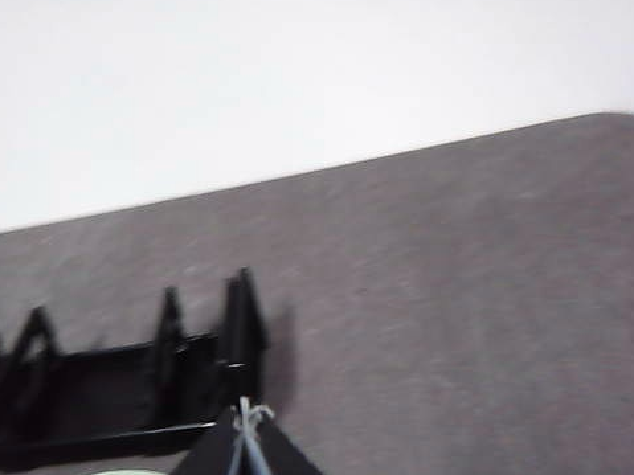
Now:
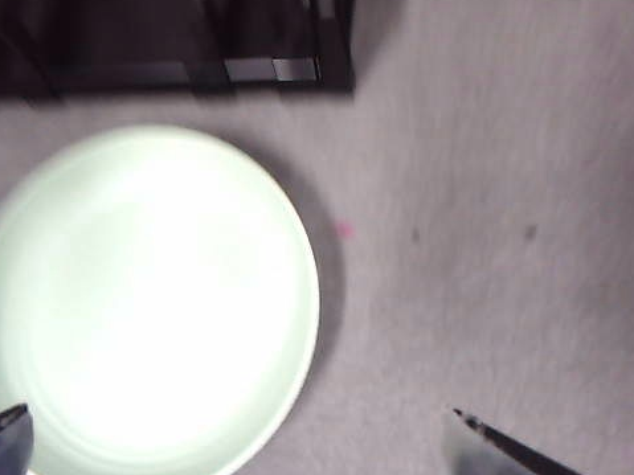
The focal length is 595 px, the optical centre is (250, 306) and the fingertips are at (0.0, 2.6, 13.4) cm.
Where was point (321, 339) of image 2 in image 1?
out of view
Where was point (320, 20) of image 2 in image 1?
[239, 383]
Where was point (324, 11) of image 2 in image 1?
[241, 379]
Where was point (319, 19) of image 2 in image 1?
[238, 382]
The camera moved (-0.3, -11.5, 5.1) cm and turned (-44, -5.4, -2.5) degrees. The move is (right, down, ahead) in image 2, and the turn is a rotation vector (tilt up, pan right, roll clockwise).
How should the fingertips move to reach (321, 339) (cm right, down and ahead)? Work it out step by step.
Same point in image 1: out of view, so can't triangulate
Estimated depth ≈ 30.9 cm
Right of the camera = (x - centre x) × depth / focal length = (321 - 250) × 30.9 / 595 = 3.7 cm
Down from the camera = (y - centre y) × depth / focal length = (339 - 306) × 30.9 / 595 = 1.7 cm
From the fingertips = (right, down, depth) - fingertips = (3.7, 1.7, 30.9) - (0.0, 2.6, 13.4) = (3.7, -0.9, 17.5) cm
Is that point where the fingertips would close? no
